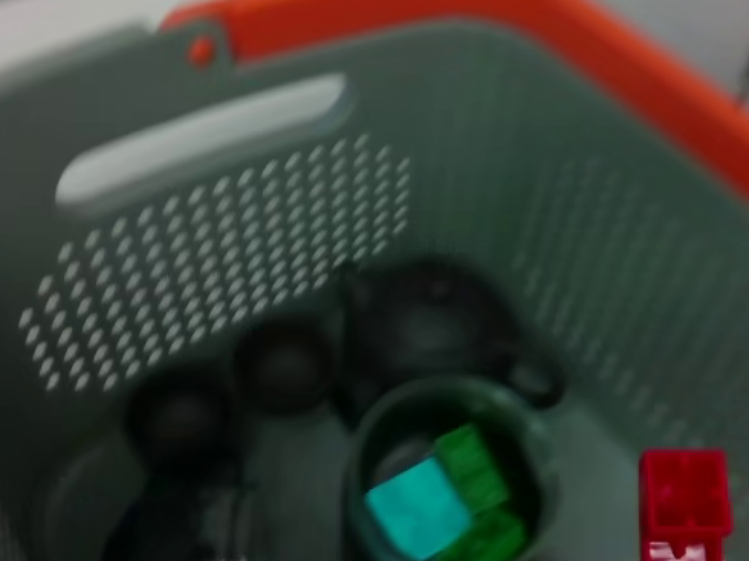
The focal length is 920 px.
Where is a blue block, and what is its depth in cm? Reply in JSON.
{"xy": [419, 509], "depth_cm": 34.6}
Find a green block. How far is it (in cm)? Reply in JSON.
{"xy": [460, 448], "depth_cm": 35.8}
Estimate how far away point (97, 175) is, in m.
0.357
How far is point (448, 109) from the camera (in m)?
0.378
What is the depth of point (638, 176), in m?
0.341
